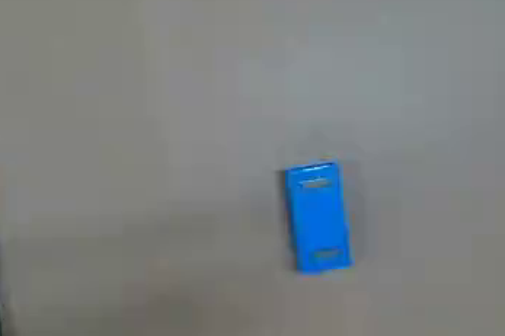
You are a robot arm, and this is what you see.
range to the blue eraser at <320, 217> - 56.7 centimeters
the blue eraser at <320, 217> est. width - 6.0 centimeters
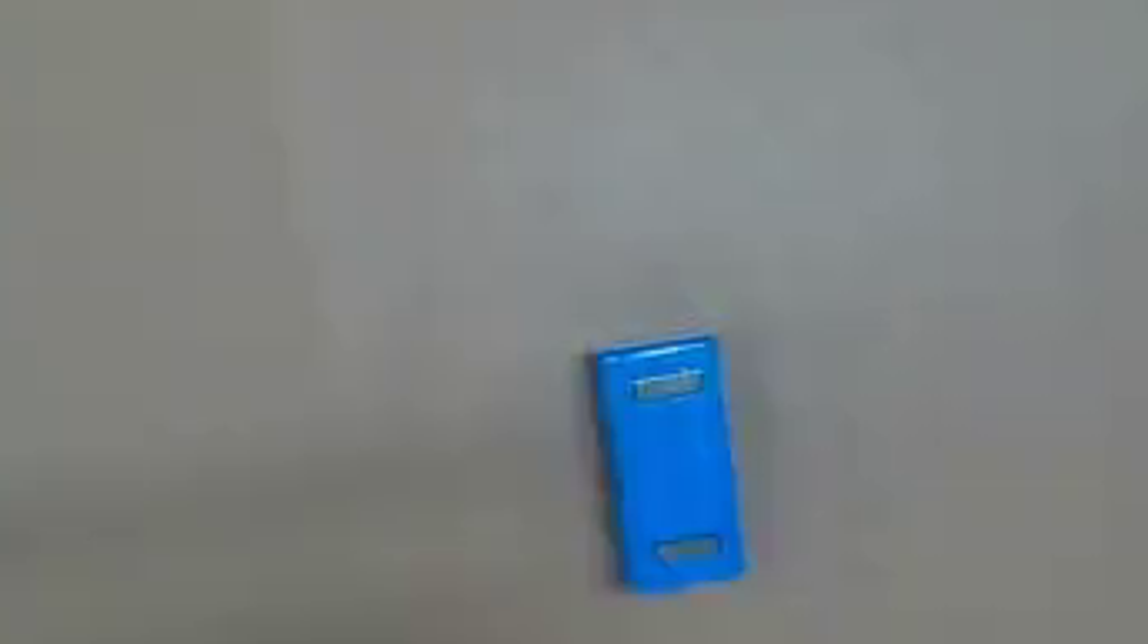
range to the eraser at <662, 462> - 56.2 centimeters
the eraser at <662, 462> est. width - 6.0 centimeters
